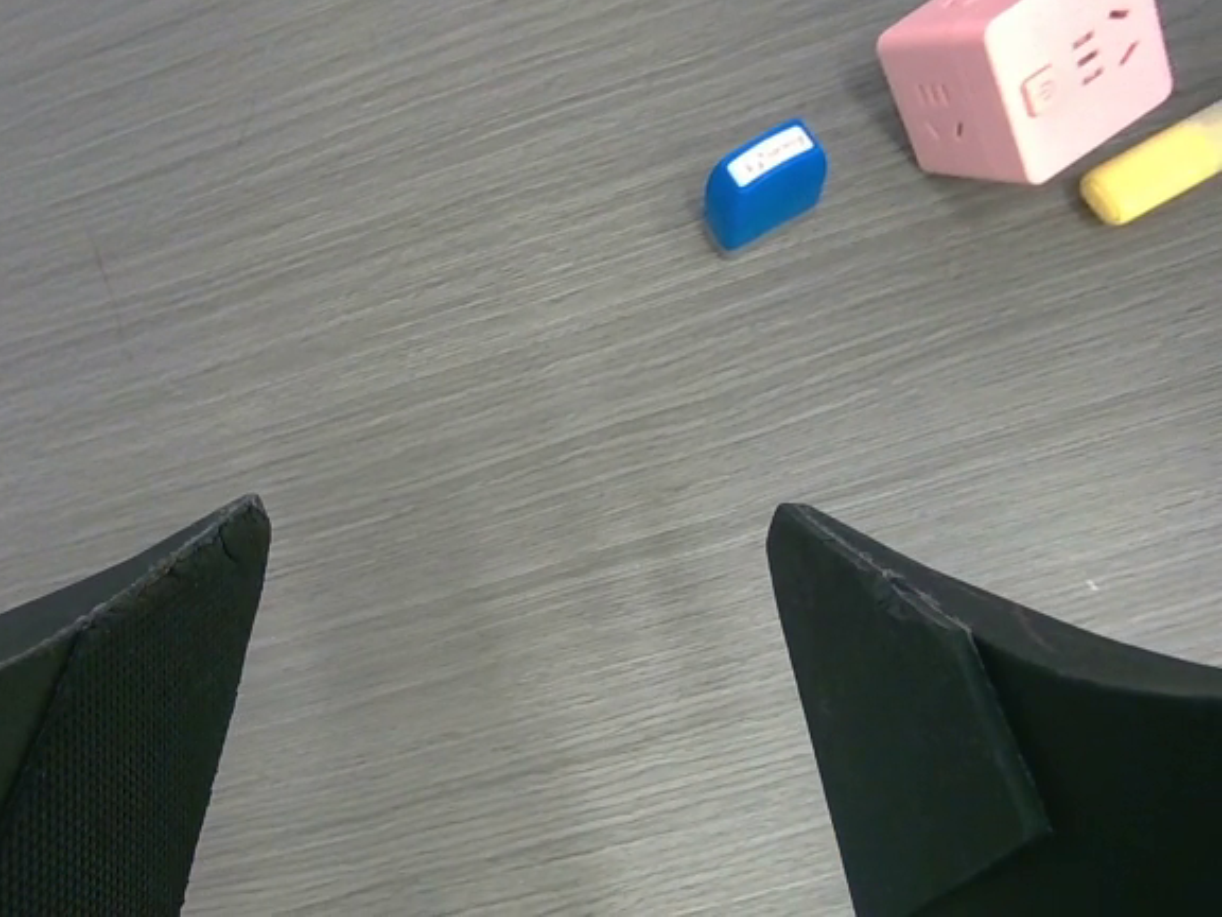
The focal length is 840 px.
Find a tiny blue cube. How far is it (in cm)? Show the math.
Pixel: (766, 183)
Edges: (708, 217), (822, 151)
Size in the image = √((822 − 708)² + (217 − 151)²) = 132 px
True size ≈ 4.6 cm
Distance from the camera = focal length × true size ÷ size in the image = 840 × 4.6 ÷ 132 = 29.3 cm
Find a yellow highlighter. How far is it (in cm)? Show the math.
Pixel: (1176, 158)
Edges: (1146, 140), (1177, 196)
Size in the image = √((1177 − 1146)² + (196 − 140)²) = 64 px
True size ≈ 2.3 cm
Distance from the camera = focal length × true size ÷ size in the image = 840 × 2.3 ÷ 64 = 30.2 cm
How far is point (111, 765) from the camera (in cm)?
9.2
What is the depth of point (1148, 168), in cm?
30.2
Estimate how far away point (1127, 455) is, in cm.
29.7
